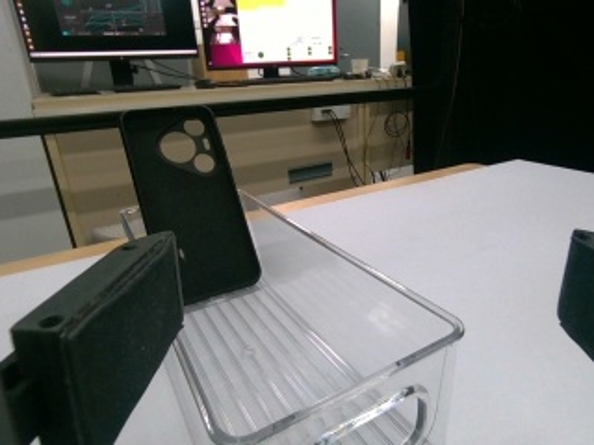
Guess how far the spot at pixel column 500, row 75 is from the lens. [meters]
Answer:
The camera is 1.405 m from the spot at pixel column 500, row 75.
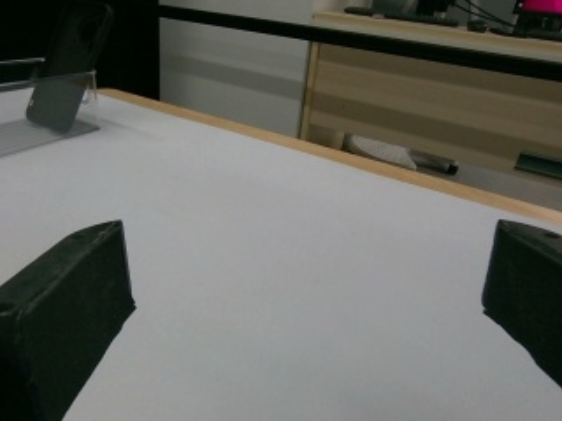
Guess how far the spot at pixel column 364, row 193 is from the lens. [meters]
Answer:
The camera is 0.405 m from the spot at pixel column 364, row 193.
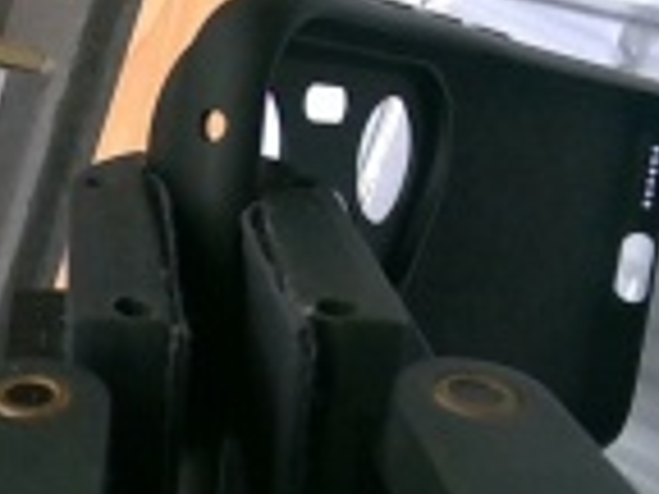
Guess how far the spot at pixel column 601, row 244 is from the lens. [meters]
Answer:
The camera is 0.187 m from the spot at pixel column 601, row 244.
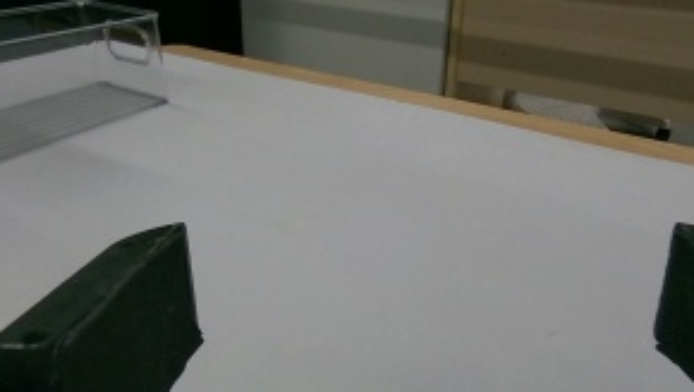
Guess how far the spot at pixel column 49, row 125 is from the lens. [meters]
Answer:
The camera is 0.384 m from the spot at pixel column 49, row 125.
